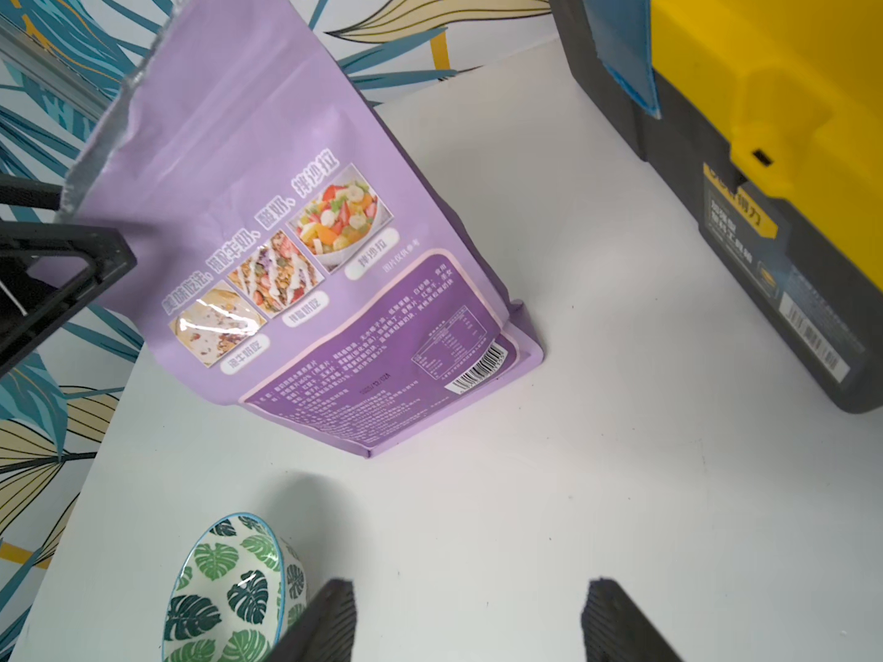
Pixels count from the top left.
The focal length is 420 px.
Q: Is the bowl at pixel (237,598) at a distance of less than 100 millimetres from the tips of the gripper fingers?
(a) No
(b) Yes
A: a
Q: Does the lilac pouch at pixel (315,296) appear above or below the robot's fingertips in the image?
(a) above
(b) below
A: a
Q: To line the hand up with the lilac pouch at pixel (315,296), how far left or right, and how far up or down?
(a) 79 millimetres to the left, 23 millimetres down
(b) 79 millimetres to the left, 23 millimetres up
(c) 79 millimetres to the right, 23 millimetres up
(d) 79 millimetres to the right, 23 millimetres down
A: b
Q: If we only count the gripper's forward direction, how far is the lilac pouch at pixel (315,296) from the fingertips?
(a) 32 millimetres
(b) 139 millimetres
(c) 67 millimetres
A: b
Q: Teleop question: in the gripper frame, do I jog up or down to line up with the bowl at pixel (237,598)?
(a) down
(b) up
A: a
